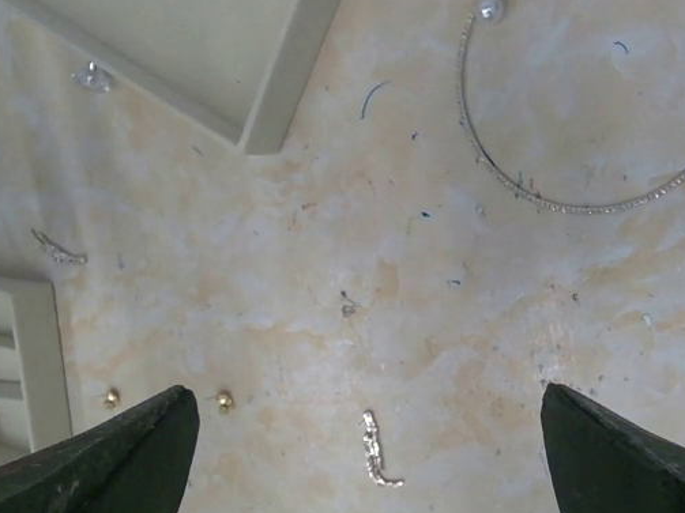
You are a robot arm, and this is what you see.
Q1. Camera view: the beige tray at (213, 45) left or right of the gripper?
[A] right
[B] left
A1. B

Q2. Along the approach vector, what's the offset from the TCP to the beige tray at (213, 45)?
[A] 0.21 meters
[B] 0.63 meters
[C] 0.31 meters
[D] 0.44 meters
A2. A

